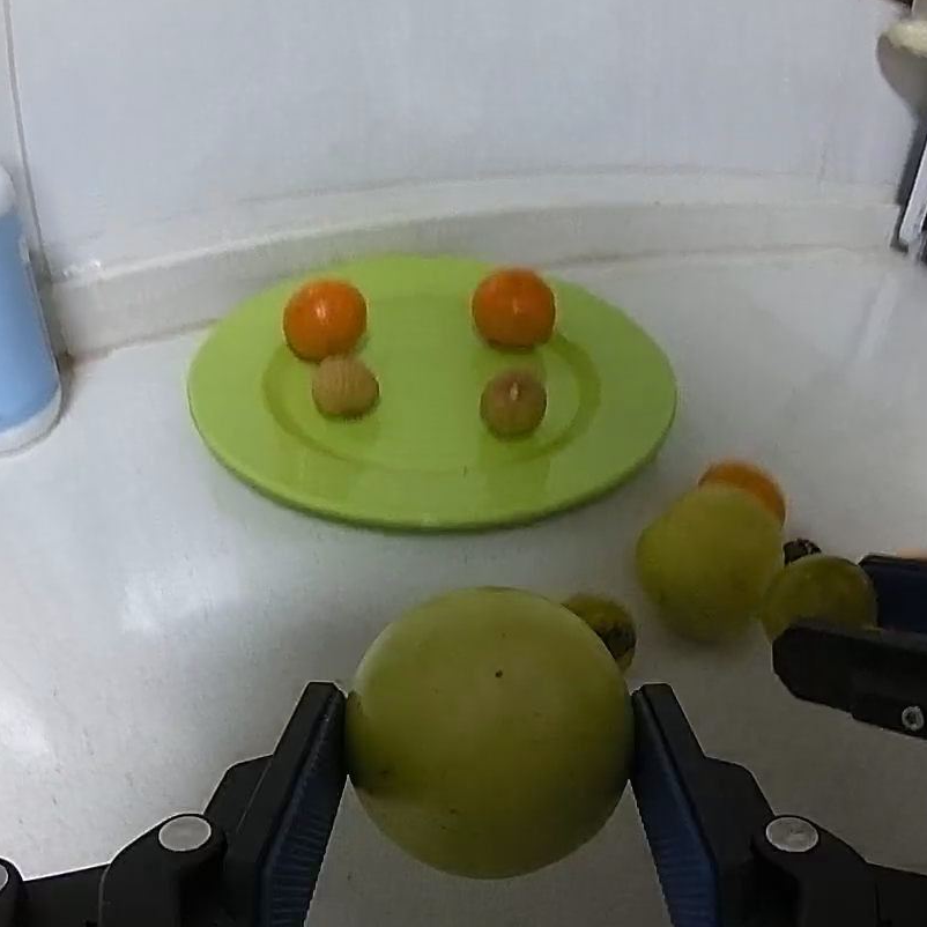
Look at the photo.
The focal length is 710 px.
**Question:** To set a cup down right next to the yellow-green fruit at (x=710, y=555), which side of the image should it go on, right or left?
**Answer:** Right

**Question:** Held up as a printed transparency and seen from its printed side, which side of the large pale green round fruit at (x=484, y=706) would the yellow-green fruit at (x=710, y=555) be on, left or right?
**Answer:** Right

**Question:** If an ultrasonic sensor beside the lens pinged both, which echo would return last: the yellow-green fruit at (x=710, y=555) or the large pale green round fruit at (x=484, y=706)?
**Answer:** The yellow-green fruit

**Question:** If the large pale green round fruit at (x=484, y=706) and the yellow-green fruit at (x=710, y=555) swapped places, would the large pale green round fruit at (x=484, y=706) look bigger to the camera afterward?
**Answer:** No

